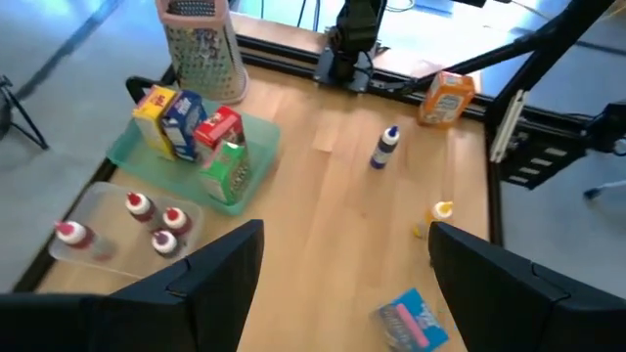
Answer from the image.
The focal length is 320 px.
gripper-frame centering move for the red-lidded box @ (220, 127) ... left 16 centimetres, then down 4 centimetres
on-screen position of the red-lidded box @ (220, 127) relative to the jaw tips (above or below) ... above
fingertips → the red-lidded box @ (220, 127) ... 44 centimetres
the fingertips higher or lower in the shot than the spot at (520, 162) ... lower
